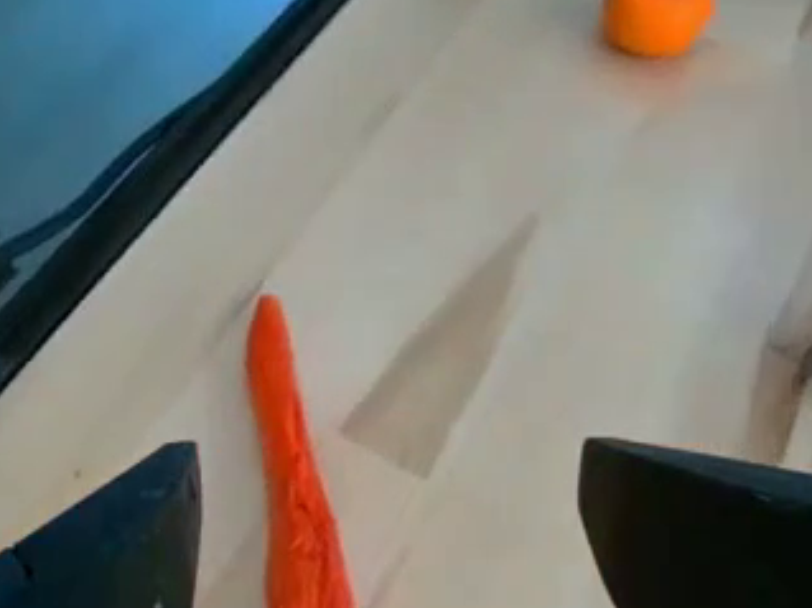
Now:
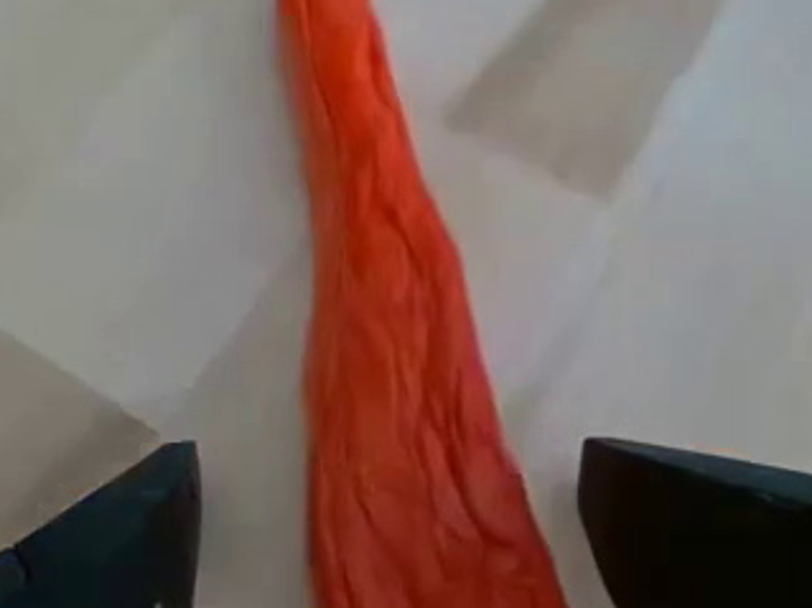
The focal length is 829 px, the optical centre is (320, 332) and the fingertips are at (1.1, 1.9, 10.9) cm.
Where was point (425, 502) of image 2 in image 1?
out of view
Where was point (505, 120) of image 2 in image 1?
[372, 433]
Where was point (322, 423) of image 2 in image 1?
out of view
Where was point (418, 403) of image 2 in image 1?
out of view
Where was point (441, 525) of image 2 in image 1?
out of view
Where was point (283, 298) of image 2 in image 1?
[253, 547]
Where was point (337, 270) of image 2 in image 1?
[280, 532]
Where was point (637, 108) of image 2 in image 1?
[443, 424]
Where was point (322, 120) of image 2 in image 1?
[271, 438]
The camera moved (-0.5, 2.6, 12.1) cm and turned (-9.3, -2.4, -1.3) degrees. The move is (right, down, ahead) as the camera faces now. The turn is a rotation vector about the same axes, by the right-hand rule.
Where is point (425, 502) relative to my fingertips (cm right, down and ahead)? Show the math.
In image 1: out of view, so can't triangulate
Depth by eye ≈ 9.6 cm
Right of the camera = (x - centre x) · depth / focal length = (425 - 320) · 9.6 / 829 = 1.2 cm
Down from the camera = (y - centre y) · depth / focal length = (502 - 332) · 9.6 / 829 = 2.0 cm
From the fingertips = (right, down, depth) - fingertips = (1.2, 2.0, 9.6) - (1.1, 1.9, 10.9) = (0.1, 0.1, -1.3) cm
Between the fingers? yes
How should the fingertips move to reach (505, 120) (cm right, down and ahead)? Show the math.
In image 1: (372, 433)
Lens distortion: small
Without the rotation = (372, 433) rotated by (9.3, 2.4, 1.3) degrees = (406, 300)
Shift in y = 300 - 120 = 180 px
Pixels from centre = 300 - 332 = -32 px
Depth = (focal length · move down - pixels from centre · move ahead) / shift = (829 · 2.6 - (-32) · 12.1) / 180 = (2155.4 - (-387.2)) / 180 = 2542.6 / 180 = 14.1 cm
Right of the camera = (x - centre x) · depth / focal length = (505 - 320) · 14.1 / 829 = 3.1 cm
Down from the camera = (y - centre y) · depth / focal length = (120 - 332) · 14.1 / 829 = -3.6 cm
From the fingertips = (right, down, depth) - fingertips = (3.1, -3.6, 14.1) - (1.1, 1.9, 10.9) = (2.0, -5.5, 3.2) cm
Between the fingers? no
